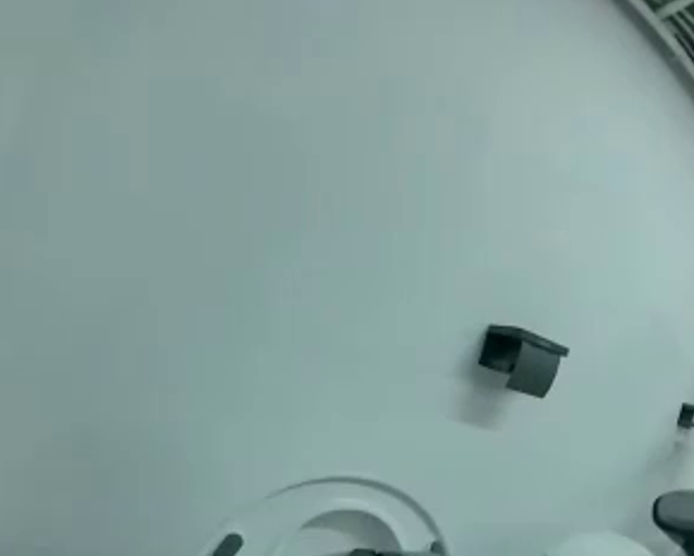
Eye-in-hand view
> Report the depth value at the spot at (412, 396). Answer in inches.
29.0 in
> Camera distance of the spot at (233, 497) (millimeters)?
609 mm
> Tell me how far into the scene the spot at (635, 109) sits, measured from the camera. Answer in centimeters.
107.4 cm
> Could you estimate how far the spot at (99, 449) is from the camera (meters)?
0.554 m
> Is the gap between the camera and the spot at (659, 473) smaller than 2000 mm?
yes
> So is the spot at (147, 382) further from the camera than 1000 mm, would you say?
no
